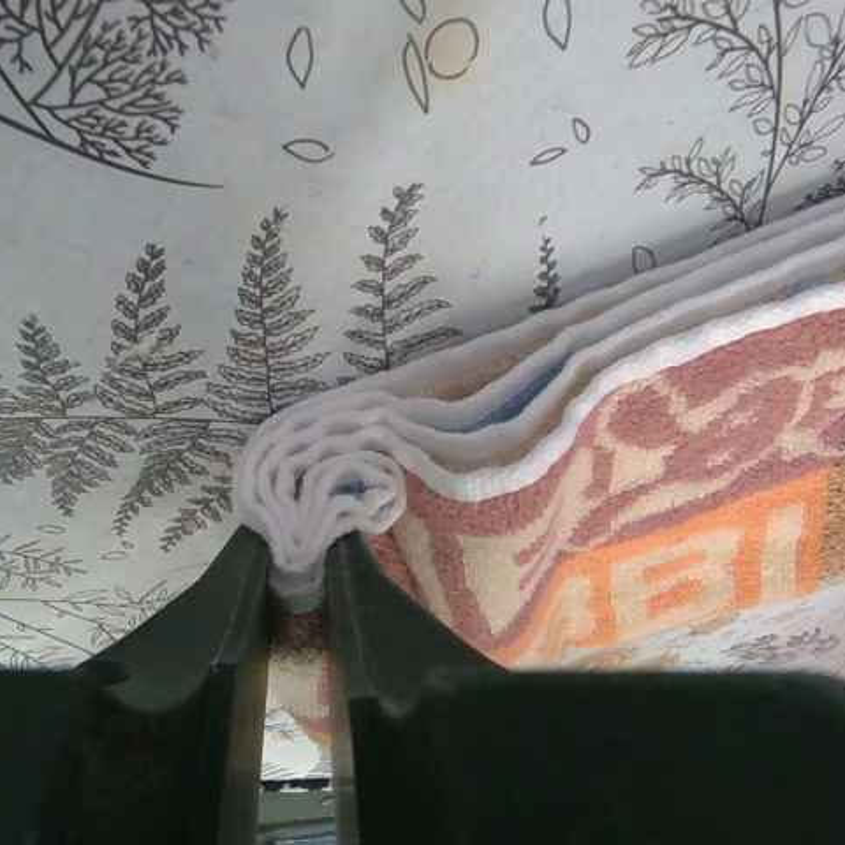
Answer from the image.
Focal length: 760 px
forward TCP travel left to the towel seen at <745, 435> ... 1.9 centimeters
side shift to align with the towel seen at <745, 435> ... right by 9.3 centimeters
